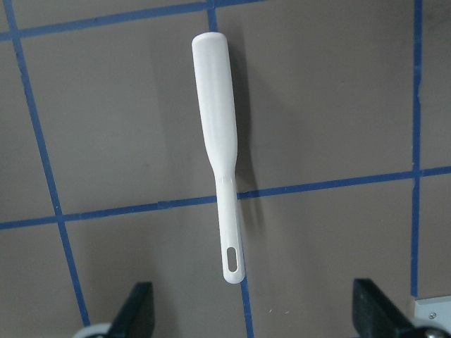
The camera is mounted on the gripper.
Question: In this wrist-cam shot, is the white brush handle @ (210, 49) on the left or the right side of the fingers?
Answer: left

Question: How much farther forward along the approach axis is the white brush handle @ (210, 49) than the fingertips? Give it in cm. Just the number.
Answer: 19.8

Question: The white brush handle @ (210, 49) - up or down from the tool axis in the wrist image?
Answer: up

